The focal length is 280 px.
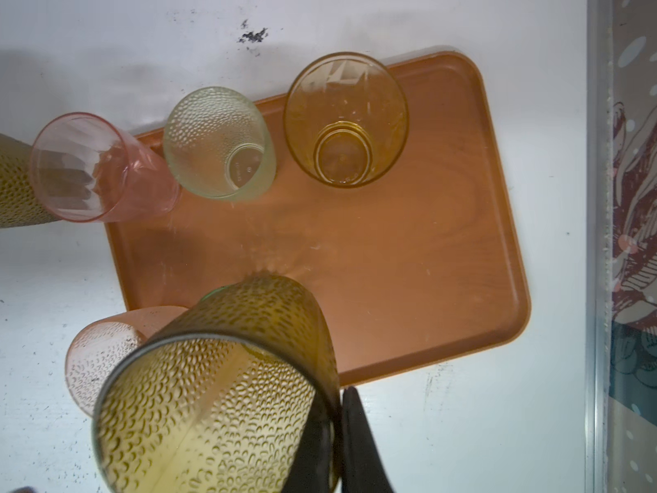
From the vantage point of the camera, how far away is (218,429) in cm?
12.1

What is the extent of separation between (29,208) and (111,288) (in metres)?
0.092

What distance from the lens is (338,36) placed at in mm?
271

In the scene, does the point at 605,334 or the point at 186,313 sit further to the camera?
the point at 605,334

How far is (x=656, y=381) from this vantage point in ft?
0.890

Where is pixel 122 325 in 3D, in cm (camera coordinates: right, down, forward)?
(-14.9, 5.3, 20.5)

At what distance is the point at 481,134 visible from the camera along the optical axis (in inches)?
10.46

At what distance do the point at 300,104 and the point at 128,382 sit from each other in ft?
0.581

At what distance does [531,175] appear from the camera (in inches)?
10.62

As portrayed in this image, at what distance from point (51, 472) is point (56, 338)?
0.131 metres

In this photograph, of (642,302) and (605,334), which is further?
(605,334)

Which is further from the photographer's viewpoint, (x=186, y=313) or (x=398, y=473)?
(x=398, y=473)

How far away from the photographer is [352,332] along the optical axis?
278 mm

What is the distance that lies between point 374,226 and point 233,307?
200mm

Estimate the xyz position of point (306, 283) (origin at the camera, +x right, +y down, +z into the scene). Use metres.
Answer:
(-0.021, 0.034, 0.277)

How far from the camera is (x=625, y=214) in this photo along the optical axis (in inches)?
11.69

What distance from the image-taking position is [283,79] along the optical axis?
0.897ft

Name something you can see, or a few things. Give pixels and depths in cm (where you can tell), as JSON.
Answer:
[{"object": "brown dimpled glass", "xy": [221, 384]}, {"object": "tray", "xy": [412, 256], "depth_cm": 27.3}]
